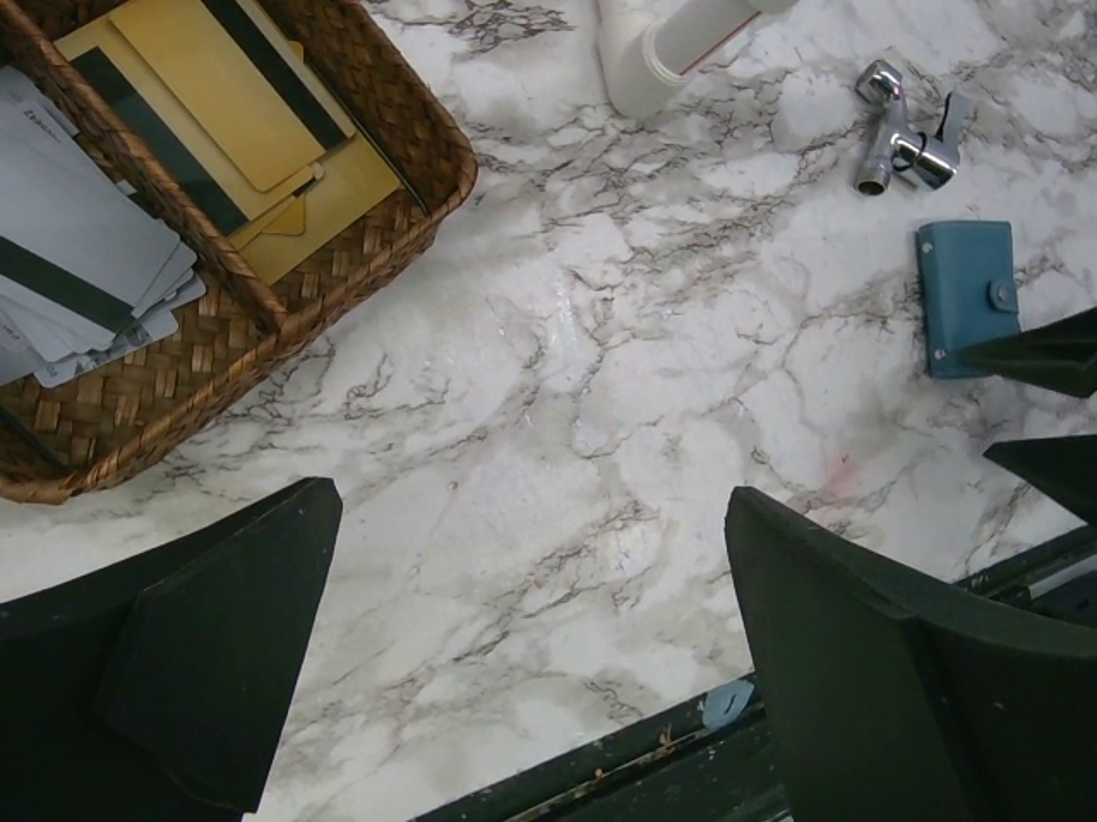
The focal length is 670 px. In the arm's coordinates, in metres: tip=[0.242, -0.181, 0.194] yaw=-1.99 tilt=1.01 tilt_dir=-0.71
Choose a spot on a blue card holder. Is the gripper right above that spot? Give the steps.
Blue card holder: at (965, 257)
Going straight down, the gripper lands at: (383, 485)
Error right in the image ≈ 0.377 m
Error up in the image ≈ 0.145 m
Image right, in the arm's axes = (cos(yaw), sin(yaw)) = (cos(-1.99), sin(-1.99)) = (-0.407, -0.913)
Image up, in the arm's axes = (-sin(yaw), cos(yaw)) = (0.913, -0.407)
Move = error right × image right + error up × image up = 0.377 × (-0.407, -0.913) + 0.145 × (0.913, -0.407) = (-0.021, -0.403) m
New position = tip + move = (0.242, -0.181) + (-0.021, -0.403) = (0.221, -0.584) m
Length of the move = √((-0.021)² + (-0.403)²) = 0.404 m
Lined up (within 0.02 m)? 0.404 ≥ 0.02, so no
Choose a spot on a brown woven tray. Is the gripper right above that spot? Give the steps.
Brown woven tray: at (77, 437)
Going straight down, the gripper lands at: (383, 485)
Error right in the image ≈ -0.120 m
Error up in the image ≈ 0.021 m
Image right, in the arm's axes = (cos(yaw), sin(yaw)) = (cos(-1.99), sin(-1.99)) = (-0.407, -0.913)
Image up, in the arm's axes = (-sin(yaw), cos(yaw)) = (0.913, -0.407)
Move = error right × image right + error up × image up = -0.120 × (-0.407, -0.913) + 0.021 × (0.913, -0.407) = (0.068, 0.101) m
New position = tip + move = (0.242, -0.181) + (0.068, 0.101) = (0.310, -0.080) m
Length of the move = √(0.068² + 0.101²) = 0.122 m
Lined up (within 0.02 m)? 0.122 ≥ 0.02, so no
